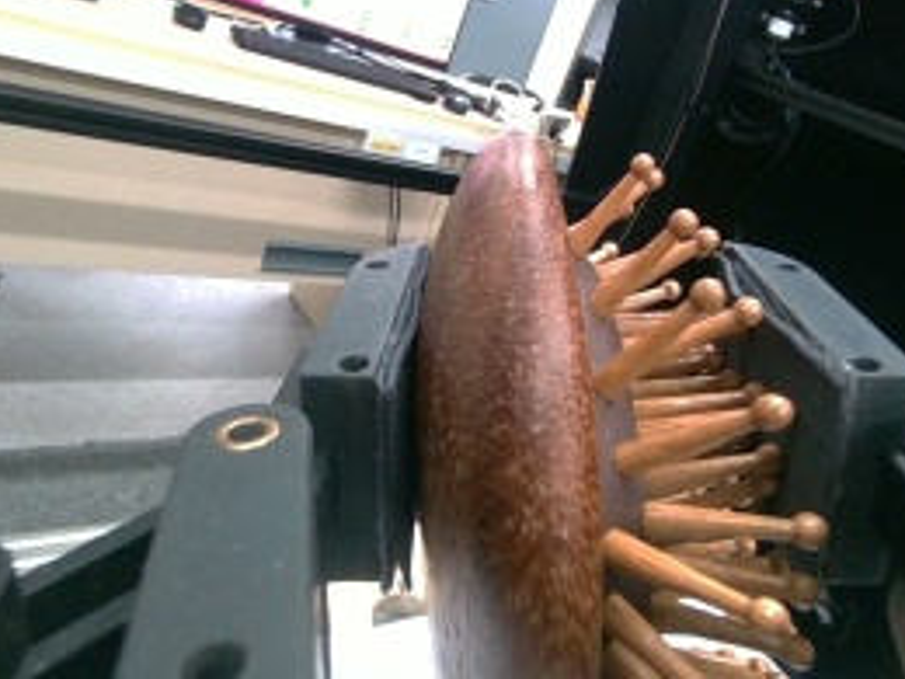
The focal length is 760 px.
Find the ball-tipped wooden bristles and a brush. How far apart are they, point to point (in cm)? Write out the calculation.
Ball-tipped wooden bristles: at (690, 447), depth ≈ 8.4 cm
Brush: at (509, 419), depth ≈ 7.2 cm
Gap in the image plane ≈ 2.1 cm
Depth gap = 8.4 − 7.2 = 1.2 cm
Distance = √(gap in the image plane² + depth gap²) = √(2.1² + 1.2²) = 2.4 cm
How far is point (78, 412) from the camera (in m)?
1.444
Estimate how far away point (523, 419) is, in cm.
7.1
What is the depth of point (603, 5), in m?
4.439
